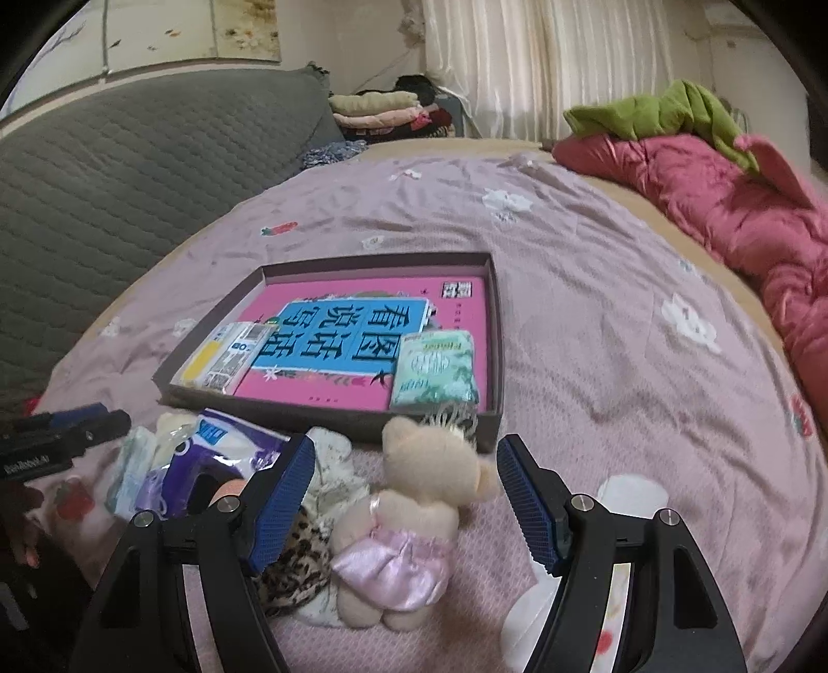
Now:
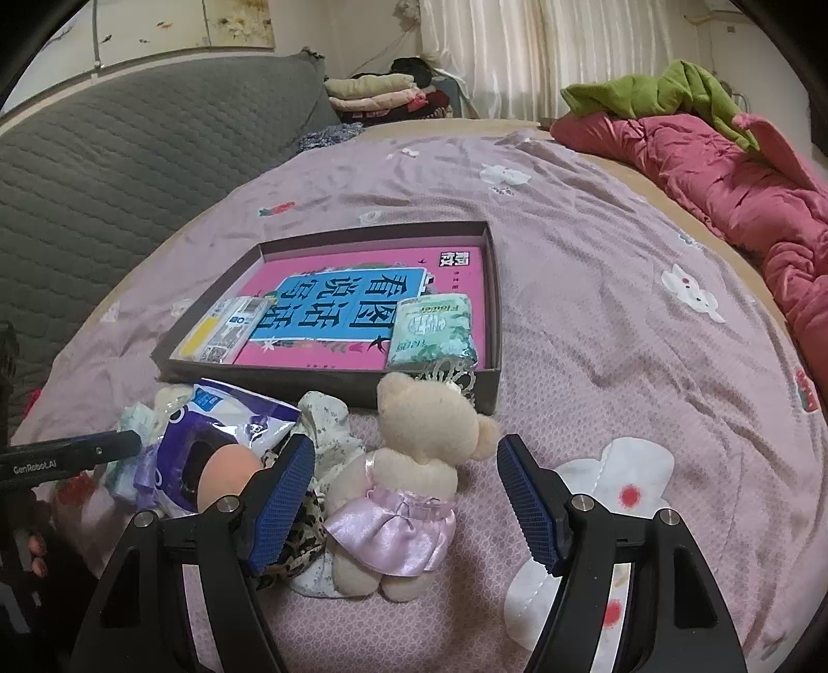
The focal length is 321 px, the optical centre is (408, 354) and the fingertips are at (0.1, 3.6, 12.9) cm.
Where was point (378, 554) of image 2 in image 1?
[381, 589]
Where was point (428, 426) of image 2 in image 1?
[432, 471]
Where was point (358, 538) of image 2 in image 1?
[363, 575]
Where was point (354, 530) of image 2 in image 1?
[359, 569]
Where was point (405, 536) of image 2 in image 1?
[408, 573]
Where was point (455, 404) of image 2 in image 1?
[458, 449]
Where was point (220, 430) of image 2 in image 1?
[225, 464]
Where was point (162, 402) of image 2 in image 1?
[165, 428]
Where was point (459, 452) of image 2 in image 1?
[460, 494]
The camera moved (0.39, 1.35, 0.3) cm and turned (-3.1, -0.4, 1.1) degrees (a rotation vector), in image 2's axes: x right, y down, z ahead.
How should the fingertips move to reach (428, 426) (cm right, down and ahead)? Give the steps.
In image 1: (432, 471)
Lens distortion: too large to triangulate
Estimated depth ≈ 13.3 cm
Right of the camera = (x - centre x) · depth / focal length = (428 - 408) · 13.3 / 321 = 0.8 cm
Down from the camera = (y - centre y) · depth / focal length = (426 - 354) · 13.3 / 321 = 3.0 cm
Offset = (right, down, depth) - fingertips = (0.8, 3.0, 13.3) - (0.1, 3.6, 12.9) = (0.7, -0.6, 0.4) cm
Is that point where the fingertips would close? maybe
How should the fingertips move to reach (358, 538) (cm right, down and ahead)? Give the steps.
In image 1: (363, 575)
Lens distortion: too large to triangulate
Estimated depth ≈ 11.2 cm
Right of the camera ≈ -2.0 cm
Down from the camera ≈ 7.3 cm
Offset = (right, down, depth) - fingertips = (-2.0, 7.3, 11.2) - (0.1, 3.6, 12.9) = (-2.1, 3.7, -1.7) cm
Is that point where the fingertips would close? no
